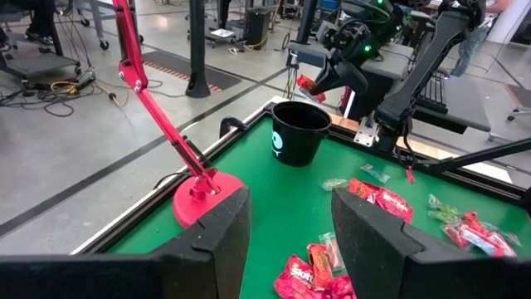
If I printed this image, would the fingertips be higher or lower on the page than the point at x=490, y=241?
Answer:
Higher.
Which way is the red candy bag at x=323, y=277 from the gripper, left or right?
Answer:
Right.
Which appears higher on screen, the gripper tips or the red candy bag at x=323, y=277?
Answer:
The gripper tips.
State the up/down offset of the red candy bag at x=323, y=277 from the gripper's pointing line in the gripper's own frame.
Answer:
0.268 m down.
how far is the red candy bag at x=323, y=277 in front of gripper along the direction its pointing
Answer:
0.227 m.
